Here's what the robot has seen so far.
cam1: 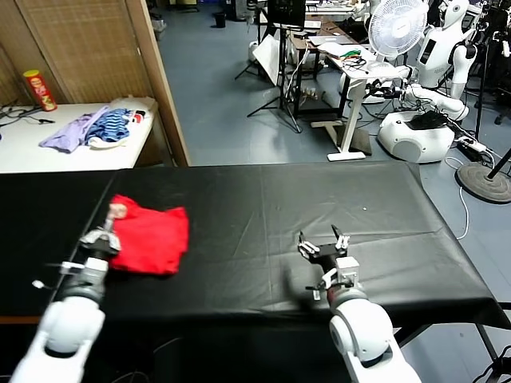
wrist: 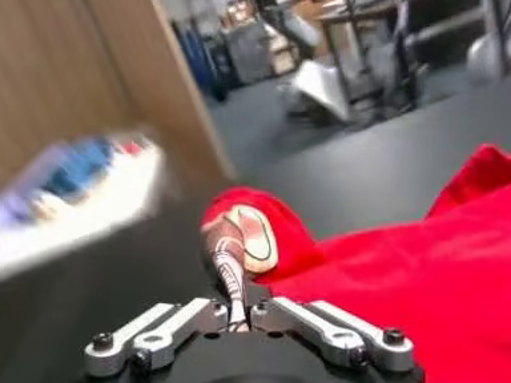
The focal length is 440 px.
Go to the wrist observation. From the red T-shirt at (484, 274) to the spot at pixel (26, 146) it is 1305 mm.
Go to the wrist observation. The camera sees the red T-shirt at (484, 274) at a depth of 263 mm.
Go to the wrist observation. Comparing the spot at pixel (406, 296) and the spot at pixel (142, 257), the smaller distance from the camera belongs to the spot at pixel (406, 296).
